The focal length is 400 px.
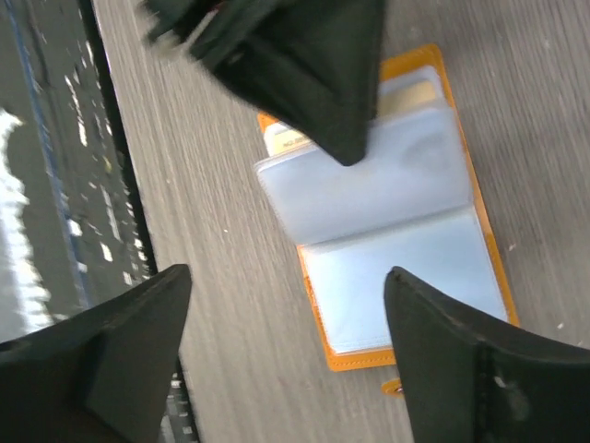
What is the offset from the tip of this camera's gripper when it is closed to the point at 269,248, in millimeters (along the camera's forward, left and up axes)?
(95, 11, 3)

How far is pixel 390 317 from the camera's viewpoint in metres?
0.141

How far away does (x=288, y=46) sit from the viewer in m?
0.137

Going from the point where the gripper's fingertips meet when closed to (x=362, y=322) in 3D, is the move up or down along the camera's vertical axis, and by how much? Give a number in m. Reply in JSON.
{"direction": "down", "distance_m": 0.035}

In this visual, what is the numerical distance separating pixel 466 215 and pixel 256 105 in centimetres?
11.7

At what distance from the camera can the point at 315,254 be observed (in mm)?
223

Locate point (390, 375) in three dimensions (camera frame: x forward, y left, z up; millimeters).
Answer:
(225, -54, -87)

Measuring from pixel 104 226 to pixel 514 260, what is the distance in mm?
262

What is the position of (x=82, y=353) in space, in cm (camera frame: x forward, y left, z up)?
(7.3, 4.0, -2.5)

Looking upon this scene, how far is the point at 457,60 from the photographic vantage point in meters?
0.204

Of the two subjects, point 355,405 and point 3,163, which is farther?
point 3,163

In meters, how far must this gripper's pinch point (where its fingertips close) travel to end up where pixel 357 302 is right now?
0.082

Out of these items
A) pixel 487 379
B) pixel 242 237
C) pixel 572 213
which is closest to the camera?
pixel 487 379

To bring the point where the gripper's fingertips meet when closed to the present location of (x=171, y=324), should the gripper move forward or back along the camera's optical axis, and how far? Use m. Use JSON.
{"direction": "back", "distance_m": 0.024}

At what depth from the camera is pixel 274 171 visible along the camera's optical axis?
20.8cm

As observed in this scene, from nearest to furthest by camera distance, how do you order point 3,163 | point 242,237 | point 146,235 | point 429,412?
point 429,412 → point 242,237 → point 146,235 → point 3,163

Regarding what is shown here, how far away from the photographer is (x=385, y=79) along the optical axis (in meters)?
0.205

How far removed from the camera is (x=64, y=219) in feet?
0.968

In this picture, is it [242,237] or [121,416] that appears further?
[242,237]

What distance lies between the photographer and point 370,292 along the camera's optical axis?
21.5cm

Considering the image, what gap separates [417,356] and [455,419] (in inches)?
1.03

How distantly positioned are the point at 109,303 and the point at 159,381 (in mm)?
29

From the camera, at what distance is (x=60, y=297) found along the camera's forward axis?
0.300 metres

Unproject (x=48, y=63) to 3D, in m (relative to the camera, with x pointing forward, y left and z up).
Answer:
(0.292, 0.182, 0.117)

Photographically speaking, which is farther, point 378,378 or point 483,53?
point 378,378

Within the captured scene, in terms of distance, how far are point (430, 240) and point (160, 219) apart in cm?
17.3

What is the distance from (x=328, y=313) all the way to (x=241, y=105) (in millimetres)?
135
